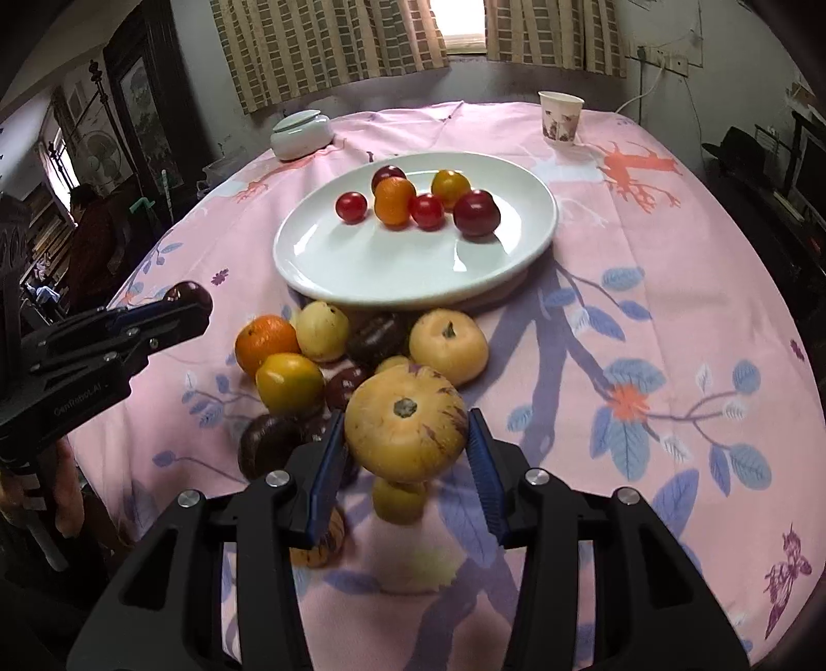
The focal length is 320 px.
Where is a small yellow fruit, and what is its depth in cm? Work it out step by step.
Position in the image: (322, 327)
Opposite edges: (322, 301), (322, 362)
Span in the image = 362 - 301 = 61 px
Actual span ~ 3.8 cm
Distance = focal length * actual span / span in the image = 320 * 3.8 / 61 = 19.9 cm
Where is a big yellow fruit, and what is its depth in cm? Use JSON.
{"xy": [288, 381], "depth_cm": 16.5}
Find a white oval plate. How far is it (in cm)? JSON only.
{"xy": [365, 264], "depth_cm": 26.3}
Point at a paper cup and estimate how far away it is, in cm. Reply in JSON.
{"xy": [560, 108], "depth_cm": 33.9}
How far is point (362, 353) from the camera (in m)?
0.183
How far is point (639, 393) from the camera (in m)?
0.150
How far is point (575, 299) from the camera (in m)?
0.206
